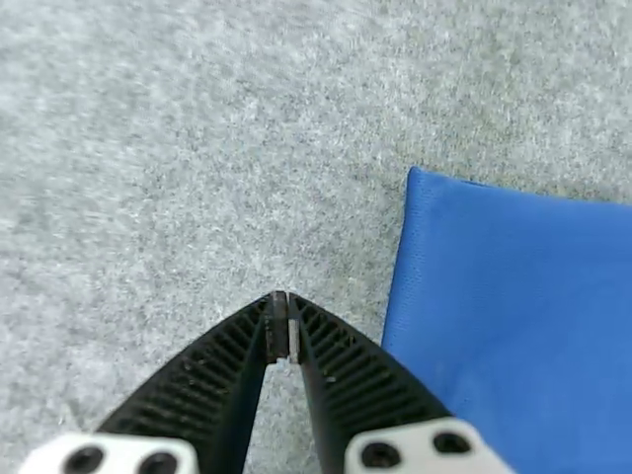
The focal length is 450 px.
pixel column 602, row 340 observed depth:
180 millimetres
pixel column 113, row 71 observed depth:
150 millimetres
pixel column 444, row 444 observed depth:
77 millimetres
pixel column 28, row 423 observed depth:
149 millimetres
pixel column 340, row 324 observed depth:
112 millimetres
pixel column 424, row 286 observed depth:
170 millimetres
